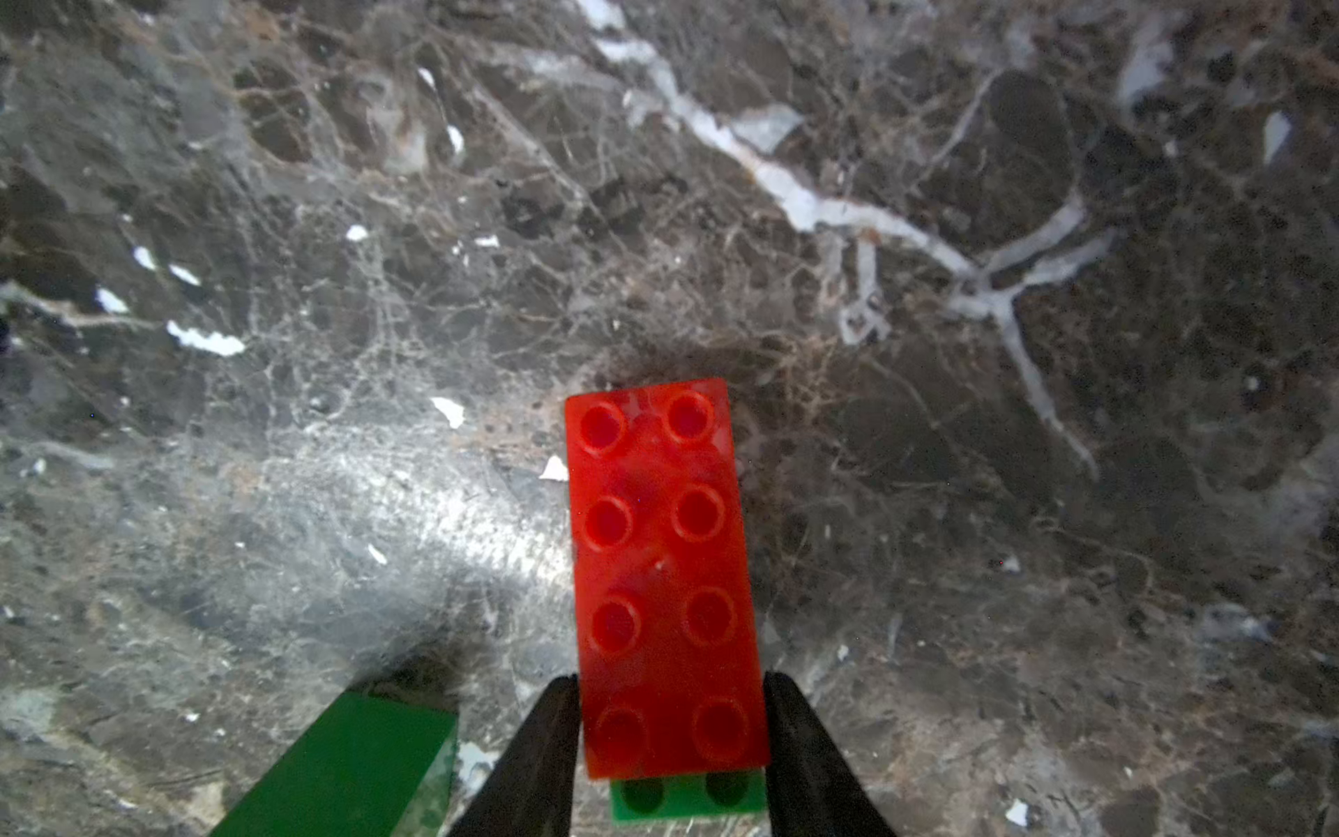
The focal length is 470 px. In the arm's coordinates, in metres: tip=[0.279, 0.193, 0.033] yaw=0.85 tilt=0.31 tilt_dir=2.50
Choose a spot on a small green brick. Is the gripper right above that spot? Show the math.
Small green brick: pixel (688, 793)
Spot straight below the gripper: (666, 698)
Gap right in the picture ≈ 0.004 m
Gap up in the picture ≈ -0.011 m
Picture right, in the arm's axes = (cos(yaw), sin(yaw)) = (cos(0.85), sin(0.85)) = (0.660, 0.751)
Picture up, in the arm's axes = (-sin(yaw), cos(yaw)) = (-0.751, 0.660)
Move = gap right × picture right + gap up × picture up = 0.004 × (0.660, 0.751) + (-0.011) × (-0.751, 0.660) = (0.011, -0.004) m
Goal = tip + move = (0.279, 0.193) + (0.011, -0.004) = (0.290, 0.189) m
Distance to move = √(0.011² + (-0.004)²) = 0.012 m
Lined up (within 0.02 m)? 0.012 < 0.02, so yes
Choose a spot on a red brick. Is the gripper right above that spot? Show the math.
Red brick: pixel (664, 573)
Spot straight below the gripper: (666, 698)
Gap right in the picture ≈ 0.000 m
Gap up in the picture ≈ 0.028 m
Picture right, in the arm's axes = (cos(yaw), sin(yaw)) = (cos(0.85), sin(0.85)) = (0.660, 0.751)
Picture up, in the arm's axes = (-sin(yaw), cos(yaw)) = (-0.751, 0.660)
Move = gap right × picture right + gap up × picture up = 0.000 × (0.660, 0.751) + 0.028 × (-0.751, 0.660) = (-0.021, 0.018) m
Goal = tip + move = (0.279, 0.193) + (-0.021, 0.018) = (0.258, 0.211) m
Distance to move = √((-0.021)² + 0.018²) = 0.028 m
Lined up (within 0.02 m)? 0.028 ≥ 0.02, so no
